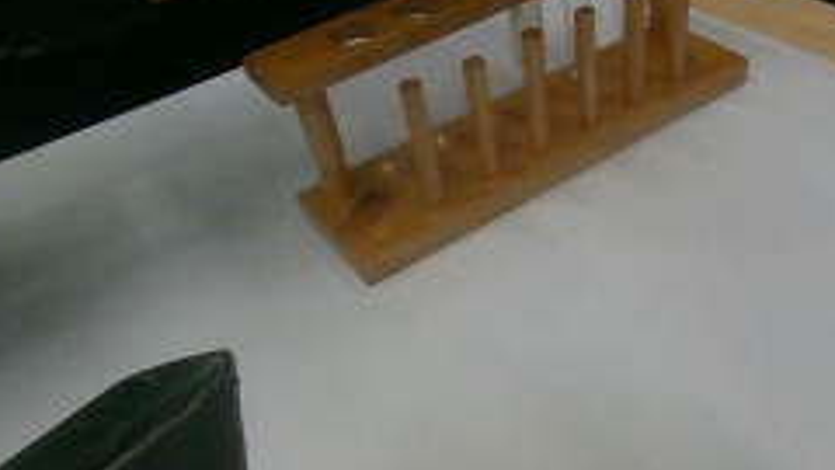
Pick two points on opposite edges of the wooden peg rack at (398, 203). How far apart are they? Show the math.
True span ≈ 19.6 cm
Edge pixels: (319, 164), (685, 12)
Span in the image = sqrt((685 - 319)^2 + (164 - 12)^2) = 396 px
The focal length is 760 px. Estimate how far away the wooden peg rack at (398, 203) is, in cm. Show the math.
Distance = focal length * true span / span in the image = 760 * 19.6 / 396 = 37.6 cm
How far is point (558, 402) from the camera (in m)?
0.28
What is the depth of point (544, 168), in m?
0.36
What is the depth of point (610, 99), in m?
0.39
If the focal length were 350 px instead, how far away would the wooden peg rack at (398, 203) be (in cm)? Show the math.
Distance = focal length * true span / span in the image = 350 * 19.6 / 396 = 17.3 cm
